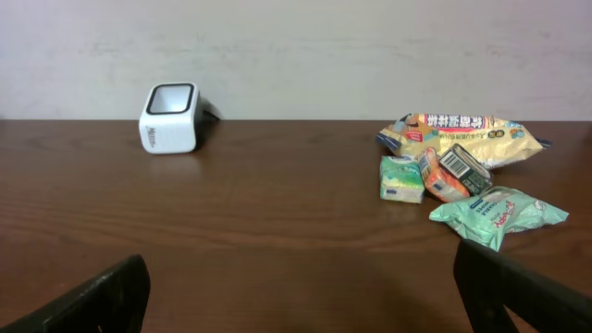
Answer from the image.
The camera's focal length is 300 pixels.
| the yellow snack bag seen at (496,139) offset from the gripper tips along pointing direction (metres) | 0.314 |
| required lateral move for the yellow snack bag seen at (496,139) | right |
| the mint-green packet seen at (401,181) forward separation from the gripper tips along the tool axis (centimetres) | 26.7 |
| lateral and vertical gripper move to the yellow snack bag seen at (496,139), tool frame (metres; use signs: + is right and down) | [0.274, 0.065] |
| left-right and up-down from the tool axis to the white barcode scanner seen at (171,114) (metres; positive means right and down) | [-0.197, 0.053] |
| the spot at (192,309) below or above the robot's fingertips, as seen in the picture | below |
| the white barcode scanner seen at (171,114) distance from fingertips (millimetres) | 446 |
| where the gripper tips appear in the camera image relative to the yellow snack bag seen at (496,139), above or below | below |
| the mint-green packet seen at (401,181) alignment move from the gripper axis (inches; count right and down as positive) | [5.4, 4.2] |
